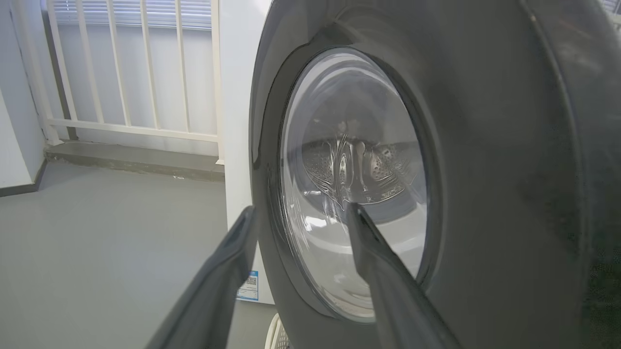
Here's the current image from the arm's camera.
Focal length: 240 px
For this photo, is the white railing near (149, 73) or the grey floor near (111, 233) closer to the camera?
The grey floor
Any idea how far the white railing near (149, 73) is from the spot at pixel (228, 190)?
981 mm
Can you tell how far the spot at pixel (203, 78) is from the camera?
1134 mm
Please determine how far apart the grey floor near (111, 233) and the spot at pixel (103, 91) are.
783 mm
Give the depth of the spot at pixel (103, 91) relative to the camera.
1184 mm
